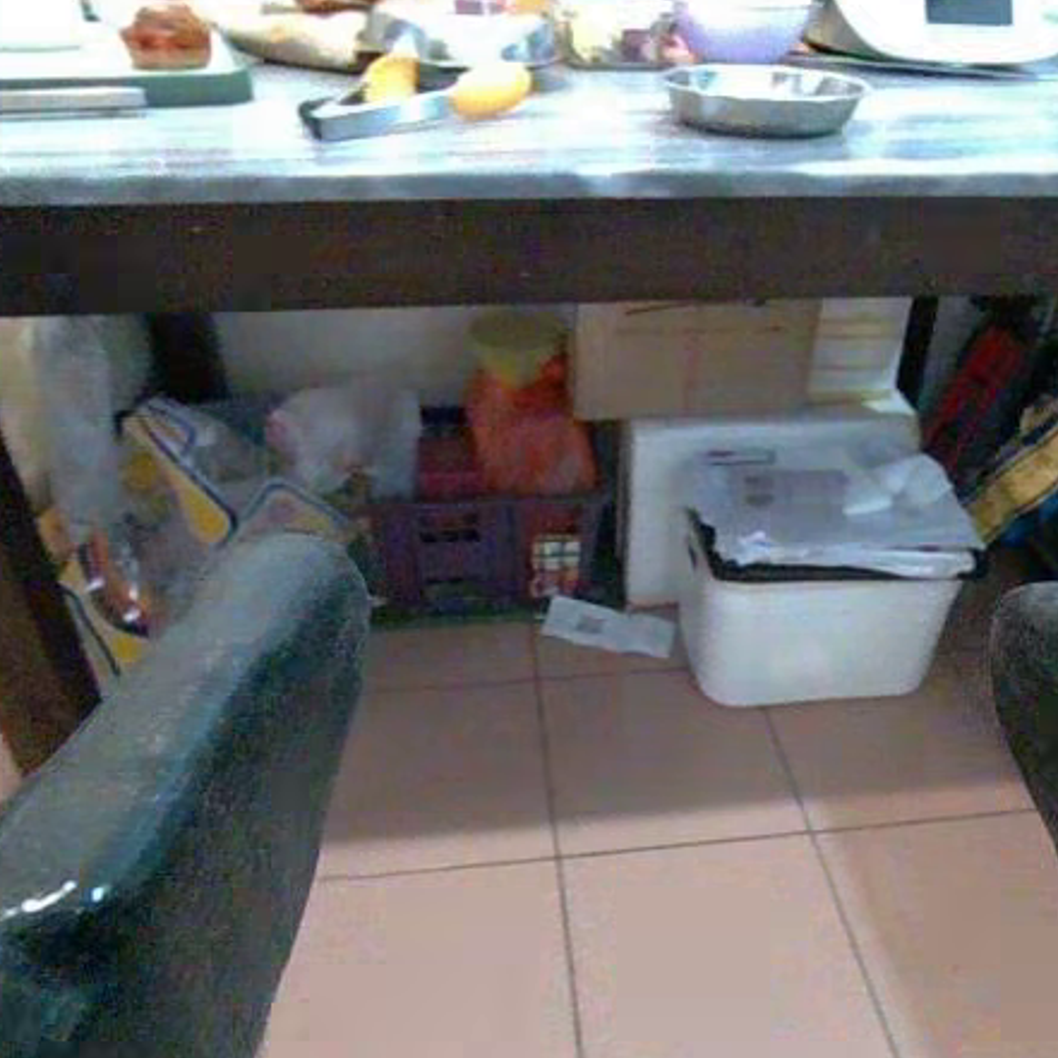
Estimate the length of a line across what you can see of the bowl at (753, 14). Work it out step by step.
Physical size ≈ 12.9 cm
Edge pixels: (677, 14), (809, 14)
Size in pixels = 809 - 677 = 132 px
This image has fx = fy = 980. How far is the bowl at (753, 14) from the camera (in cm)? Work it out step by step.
Distance from the camera = focal length · physical size / size in pixels = 980 · 12.9 / 132 = 95.8 cm
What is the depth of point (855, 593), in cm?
114.1
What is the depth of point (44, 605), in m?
0.802
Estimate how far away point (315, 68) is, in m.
0.913
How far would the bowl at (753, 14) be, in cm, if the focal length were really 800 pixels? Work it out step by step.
Distance from the camera = focal length · physical size / size in pixels = 800 · 12.9 / 132 = 78.2 cm
